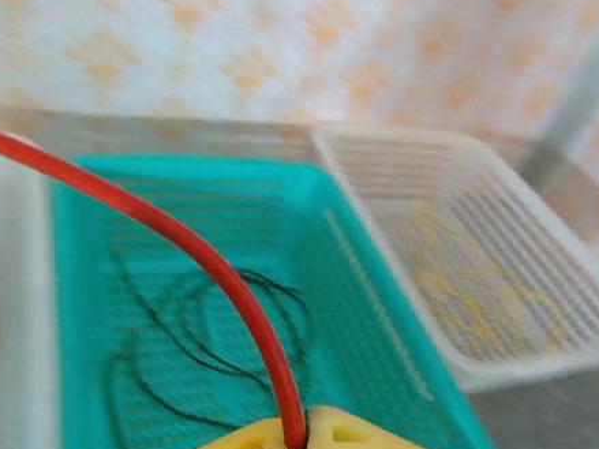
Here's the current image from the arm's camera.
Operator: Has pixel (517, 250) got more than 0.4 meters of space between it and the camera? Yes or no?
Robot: Yes.
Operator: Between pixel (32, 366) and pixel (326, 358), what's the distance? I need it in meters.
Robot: 0.261 meters.
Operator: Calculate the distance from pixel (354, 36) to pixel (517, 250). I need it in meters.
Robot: 0.315 meters.
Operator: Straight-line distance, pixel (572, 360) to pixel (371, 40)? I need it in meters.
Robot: 0.374 meters.
